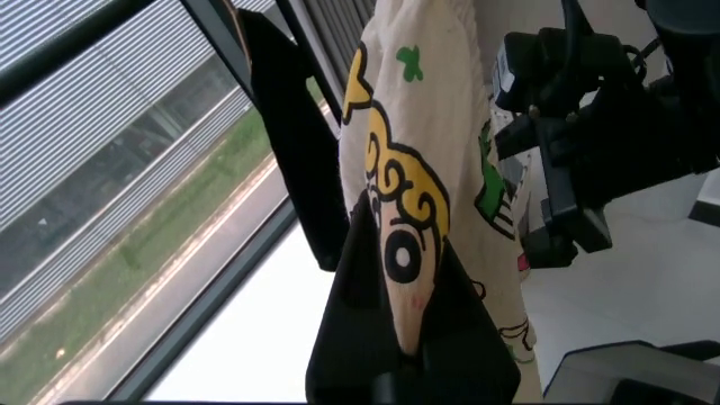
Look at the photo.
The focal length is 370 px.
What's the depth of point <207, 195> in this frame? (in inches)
60.0
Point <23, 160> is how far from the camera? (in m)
1.060
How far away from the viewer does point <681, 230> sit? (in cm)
113.7
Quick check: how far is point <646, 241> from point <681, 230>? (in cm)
10.4
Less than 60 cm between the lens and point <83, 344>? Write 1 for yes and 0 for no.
0
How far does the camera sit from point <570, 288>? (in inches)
45.2
